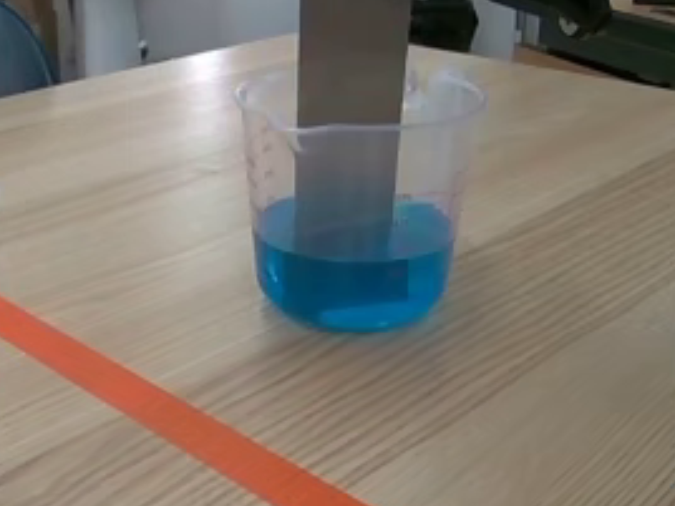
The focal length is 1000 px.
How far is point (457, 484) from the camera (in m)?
0.298
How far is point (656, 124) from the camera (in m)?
0.632
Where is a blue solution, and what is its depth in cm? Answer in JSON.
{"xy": [384, 285], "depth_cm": 37.0}
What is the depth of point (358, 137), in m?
0.340
